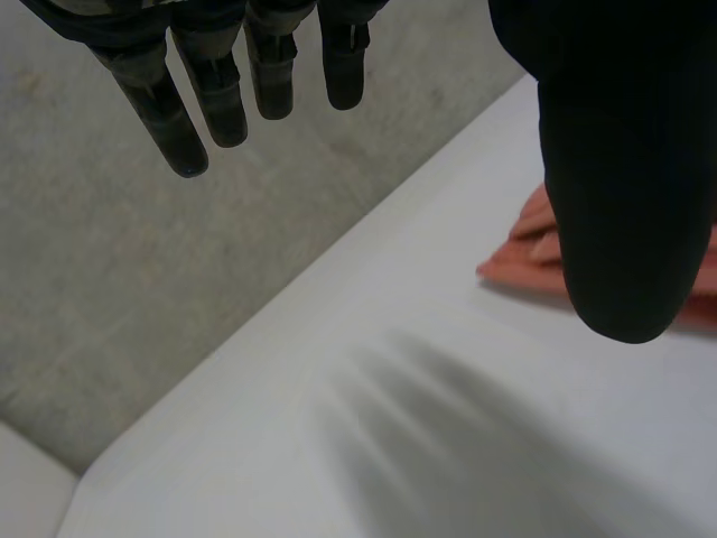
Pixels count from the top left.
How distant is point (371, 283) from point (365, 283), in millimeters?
about 13 mm

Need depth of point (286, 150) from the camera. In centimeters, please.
about 65.6 cm

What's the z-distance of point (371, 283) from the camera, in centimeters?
about 48.9 cm

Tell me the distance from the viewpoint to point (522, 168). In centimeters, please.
about 48.7 cm

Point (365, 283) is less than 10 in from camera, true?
no

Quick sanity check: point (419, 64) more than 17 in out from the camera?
yes

